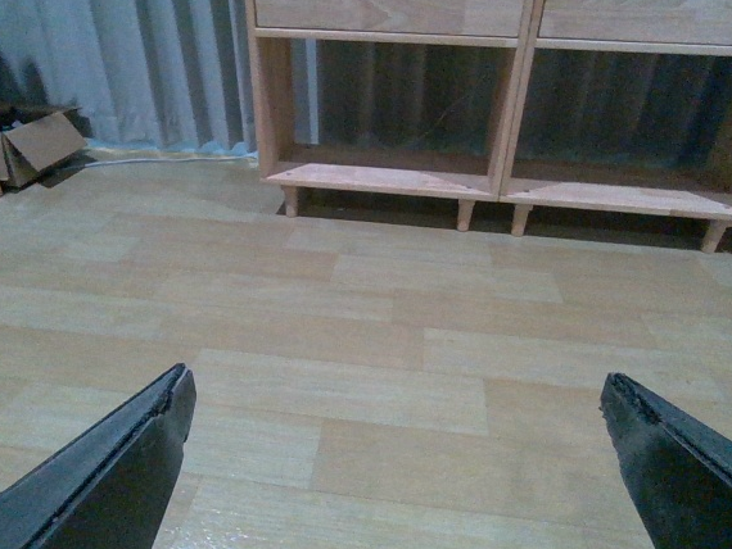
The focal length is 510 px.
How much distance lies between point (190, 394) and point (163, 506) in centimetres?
2.1

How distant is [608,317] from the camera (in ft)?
3.304

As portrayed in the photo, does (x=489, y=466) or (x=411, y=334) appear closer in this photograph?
(x=489, y=466)

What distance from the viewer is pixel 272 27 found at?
1129 millimetres

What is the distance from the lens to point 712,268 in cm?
117.7

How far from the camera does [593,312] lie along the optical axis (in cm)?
101.8

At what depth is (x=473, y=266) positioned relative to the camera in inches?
45.32

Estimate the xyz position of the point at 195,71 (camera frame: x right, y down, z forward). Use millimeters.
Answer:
(-500, -598, 1493)

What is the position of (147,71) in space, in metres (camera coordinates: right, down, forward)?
(-0.634, -0.589, 1.464)

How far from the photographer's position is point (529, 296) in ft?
3.475

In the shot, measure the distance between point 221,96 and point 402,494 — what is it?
1258mm

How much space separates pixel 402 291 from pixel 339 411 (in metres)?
0.343

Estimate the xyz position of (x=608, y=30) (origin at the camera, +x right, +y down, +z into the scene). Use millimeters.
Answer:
(505, -510, 1081)

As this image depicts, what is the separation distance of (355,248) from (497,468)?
2.064 ft

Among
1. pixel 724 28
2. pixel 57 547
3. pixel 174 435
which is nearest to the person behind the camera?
pixel 57 547

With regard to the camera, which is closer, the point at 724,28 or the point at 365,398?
the point at 365,398

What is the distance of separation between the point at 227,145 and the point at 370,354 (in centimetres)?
99.3

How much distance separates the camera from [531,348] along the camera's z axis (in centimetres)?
92.3

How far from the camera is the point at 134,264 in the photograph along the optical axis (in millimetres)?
1117

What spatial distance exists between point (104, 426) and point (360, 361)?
0.813 metres

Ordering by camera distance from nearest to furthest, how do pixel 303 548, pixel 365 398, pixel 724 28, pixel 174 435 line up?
1. pixel 174 435
2. pixel 303 548
3. pixel 365 398
4. pixel 724 28

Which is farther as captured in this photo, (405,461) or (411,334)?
(411,334)

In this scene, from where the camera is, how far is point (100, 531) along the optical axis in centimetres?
7.0
